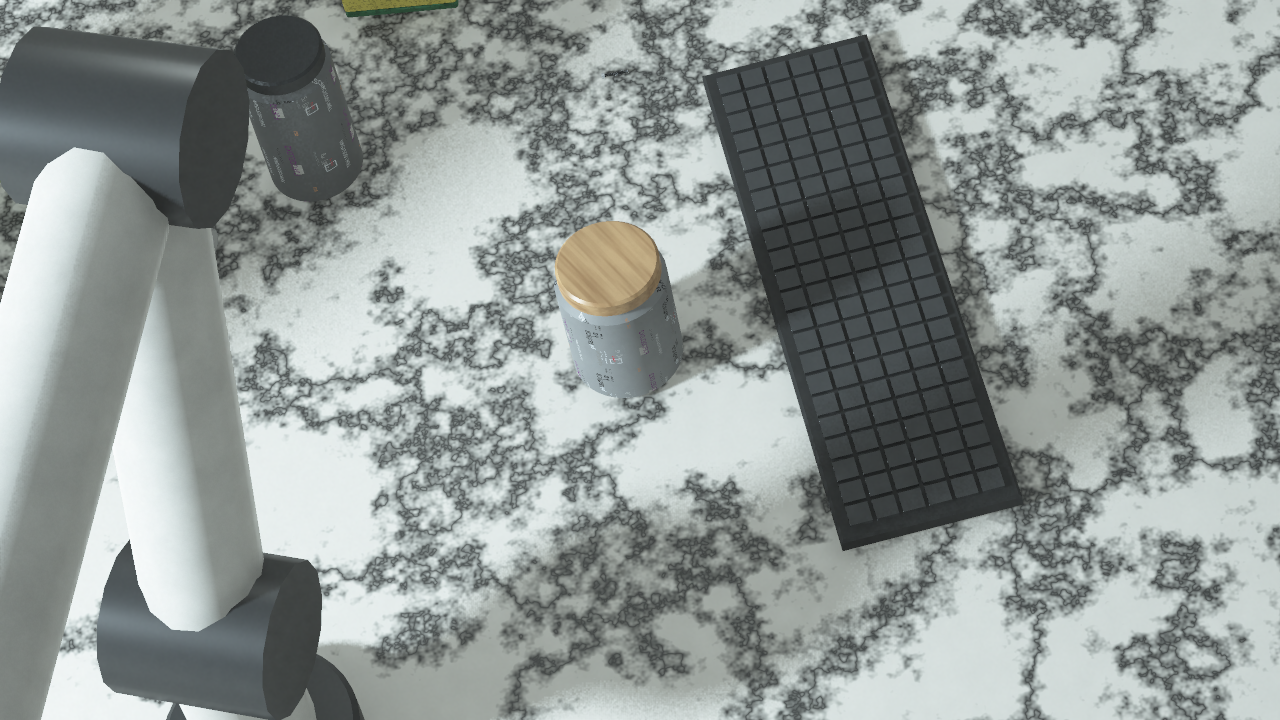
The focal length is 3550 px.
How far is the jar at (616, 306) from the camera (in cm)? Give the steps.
Actual span ~ 13.3 cm
Edges: (596, 223), (639, 395)
Span in pixels = sqrt((639 - 596)**2 + (395 - 223)**2) = 177 px
Depth = focal length * actual span / span in pixels = 3550 * 13.3 / 177 = 266.8 cm
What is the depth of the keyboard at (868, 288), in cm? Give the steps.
Actual span ~ 13.0 cm
Edges: (773, 316), (944, 266)
Span in pixels = sqrt((944 - 773)**2 + (316 - 266)**2) = 178 px
Depth = focal length * actual span / span in pixels = 3550 * 13.0 / 178 = 259.3 cm
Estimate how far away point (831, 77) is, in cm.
268.8
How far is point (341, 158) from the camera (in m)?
2.677
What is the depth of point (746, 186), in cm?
264.5
